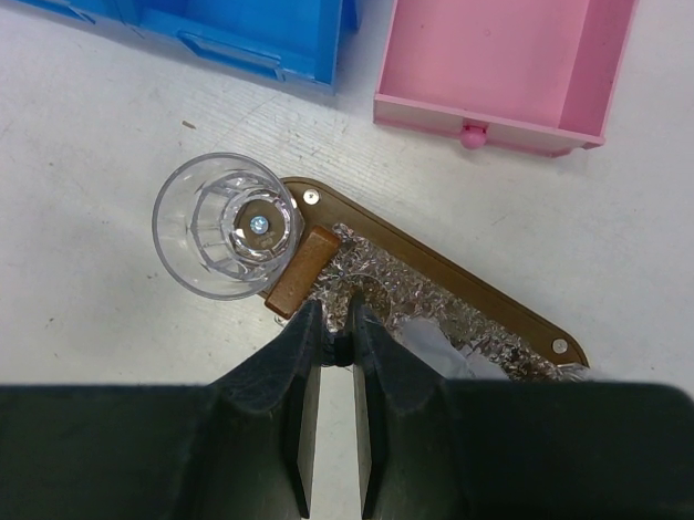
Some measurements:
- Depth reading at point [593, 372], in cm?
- 36.1 cm
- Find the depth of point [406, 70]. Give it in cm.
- 34.0 cm
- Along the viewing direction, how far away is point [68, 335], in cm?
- 37.8 cm
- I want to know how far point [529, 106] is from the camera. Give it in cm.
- 34.0 cm
